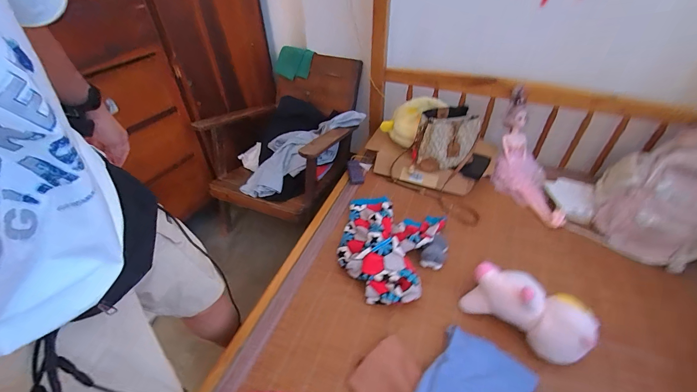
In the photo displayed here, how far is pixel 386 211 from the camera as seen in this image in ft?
3.549

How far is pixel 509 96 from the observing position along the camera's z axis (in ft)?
3.843

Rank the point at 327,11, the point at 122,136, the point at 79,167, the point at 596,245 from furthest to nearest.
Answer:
the point at 327,11 > the point at 596,245 > the point at 122,136 > the point at 79,167

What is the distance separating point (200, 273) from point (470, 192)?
935 millimetres

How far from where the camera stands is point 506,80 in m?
1.154

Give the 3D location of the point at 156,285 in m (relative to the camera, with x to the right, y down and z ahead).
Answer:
(-0.373, 0.174, 0.619)

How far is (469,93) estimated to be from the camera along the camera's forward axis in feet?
4.015

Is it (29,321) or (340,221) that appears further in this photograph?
(340,221)

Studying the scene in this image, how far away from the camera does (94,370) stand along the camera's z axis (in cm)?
43.6

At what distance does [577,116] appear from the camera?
1.164 metres

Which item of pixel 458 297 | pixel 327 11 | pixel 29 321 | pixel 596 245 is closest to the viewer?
pixel 29 321

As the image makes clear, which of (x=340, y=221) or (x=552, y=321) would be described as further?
(x=340, y=221)

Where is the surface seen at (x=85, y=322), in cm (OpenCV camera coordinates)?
(-35.7, 17.1, 43.3)

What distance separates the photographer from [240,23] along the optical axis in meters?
1.431

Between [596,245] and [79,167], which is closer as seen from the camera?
[79,167]

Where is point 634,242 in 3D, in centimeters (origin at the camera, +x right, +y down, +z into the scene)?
(89.6, 14.6, 99.8)

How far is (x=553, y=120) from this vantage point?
1.159 m

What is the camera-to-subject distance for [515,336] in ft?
2.568

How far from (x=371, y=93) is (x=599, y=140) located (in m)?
0.908

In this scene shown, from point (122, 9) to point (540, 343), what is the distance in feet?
4.968

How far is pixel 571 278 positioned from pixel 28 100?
3.808ft

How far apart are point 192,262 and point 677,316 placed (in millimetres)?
1187

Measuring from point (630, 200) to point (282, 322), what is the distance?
1.088m
